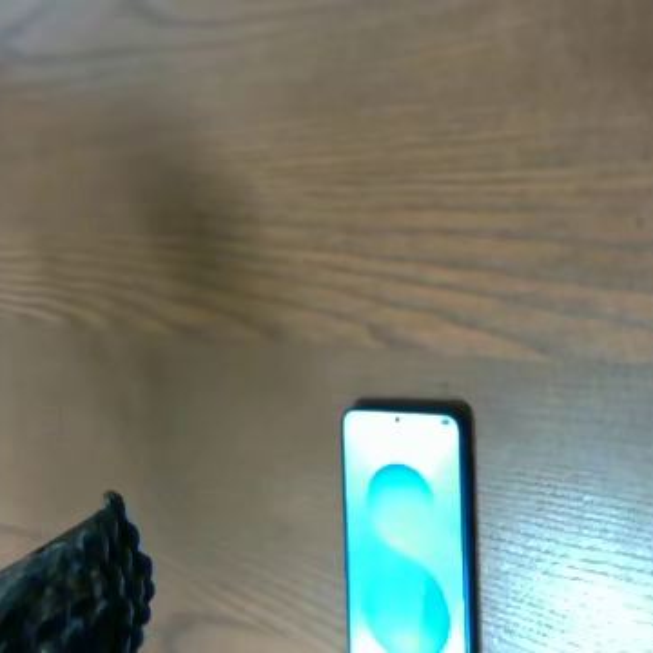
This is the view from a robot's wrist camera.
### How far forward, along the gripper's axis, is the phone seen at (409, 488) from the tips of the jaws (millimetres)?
The fingertips would draw level with the phone seen at (409, 488) after a forward move of 168 millimetres.

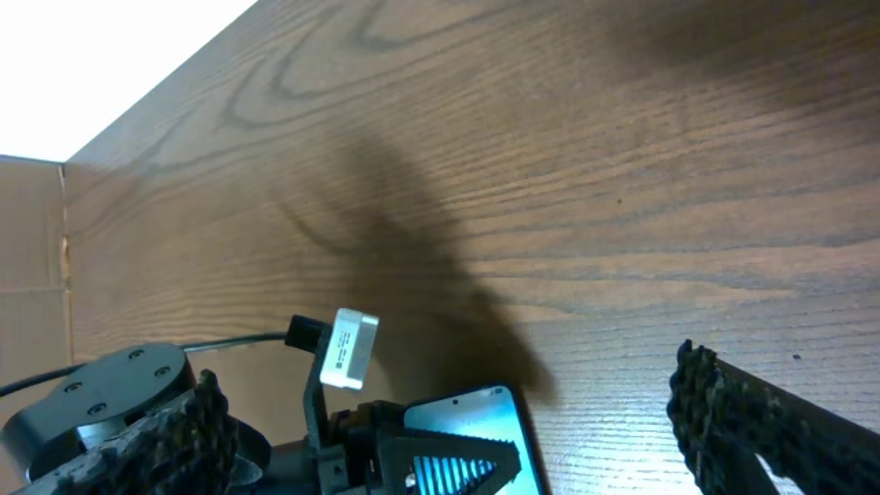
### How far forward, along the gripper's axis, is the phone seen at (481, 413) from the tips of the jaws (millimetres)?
The fingertips would draw level with the phone seen at (481, 413) after a forward move of 144 millimetres.

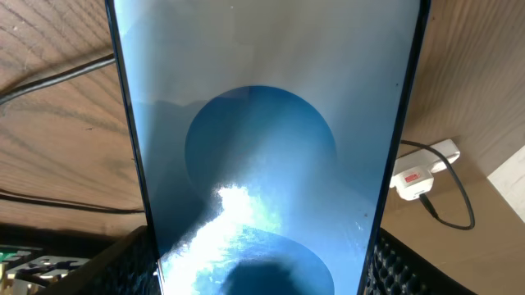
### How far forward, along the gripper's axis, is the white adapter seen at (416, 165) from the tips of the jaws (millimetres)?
The fingertips would draw level with the white adapter seen at (416, 165) after a forward move of 276 millimetres.

